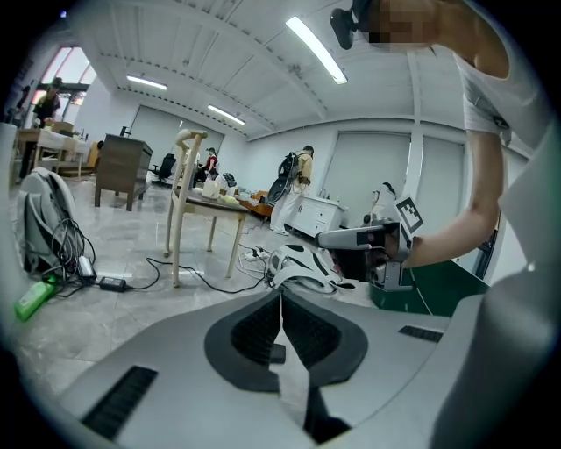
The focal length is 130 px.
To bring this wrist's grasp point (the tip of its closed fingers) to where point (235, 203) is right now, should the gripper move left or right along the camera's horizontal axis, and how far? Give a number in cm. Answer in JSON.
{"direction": "left", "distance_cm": 25.8}

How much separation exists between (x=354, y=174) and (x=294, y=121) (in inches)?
94.94

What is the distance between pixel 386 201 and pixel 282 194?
1.780 m

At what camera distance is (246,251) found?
1154mm

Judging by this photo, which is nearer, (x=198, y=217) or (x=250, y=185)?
(x=198, y=217)

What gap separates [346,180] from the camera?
2.460 m

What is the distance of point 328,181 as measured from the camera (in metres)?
2.735

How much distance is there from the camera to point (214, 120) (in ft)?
12.840

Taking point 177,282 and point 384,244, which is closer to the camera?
point 384,244

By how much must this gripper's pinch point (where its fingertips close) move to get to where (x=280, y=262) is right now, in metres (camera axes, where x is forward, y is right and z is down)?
(0.607, -0.010, 0.150)

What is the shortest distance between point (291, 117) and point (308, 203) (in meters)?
2.797

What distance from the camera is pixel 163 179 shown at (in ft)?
11.285

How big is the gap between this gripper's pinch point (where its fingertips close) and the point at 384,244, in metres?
0.167

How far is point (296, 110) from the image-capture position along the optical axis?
2.735 m

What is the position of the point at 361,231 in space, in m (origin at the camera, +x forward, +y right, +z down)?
(0.175, 0.118, 0.009)

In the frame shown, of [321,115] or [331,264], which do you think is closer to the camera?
[331,264]

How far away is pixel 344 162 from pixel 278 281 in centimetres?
282.0

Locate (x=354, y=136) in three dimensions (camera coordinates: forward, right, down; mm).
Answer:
(2351, 1615, -1956)

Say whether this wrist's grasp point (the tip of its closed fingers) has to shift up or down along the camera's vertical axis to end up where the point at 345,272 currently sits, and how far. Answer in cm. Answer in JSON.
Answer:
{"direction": "down", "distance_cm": 3.1}

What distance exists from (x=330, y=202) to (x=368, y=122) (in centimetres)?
204.0

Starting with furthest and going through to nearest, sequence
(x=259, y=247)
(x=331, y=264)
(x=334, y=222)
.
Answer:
(x=334, y=222), (x=331, y=264), (x=259, y=247)

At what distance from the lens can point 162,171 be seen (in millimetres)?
3324

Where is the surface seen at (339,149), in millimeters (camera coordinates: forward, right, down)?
(2581, 1320, -1707)

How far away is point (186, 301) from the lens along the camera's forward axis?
45.4 centimetres

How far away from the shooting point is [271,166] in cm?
393.4

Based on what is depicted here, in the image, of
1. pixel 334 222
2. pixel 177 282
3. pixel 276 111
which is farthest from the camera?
pixel 276 111

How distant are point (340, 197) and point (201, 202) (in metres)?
2.593
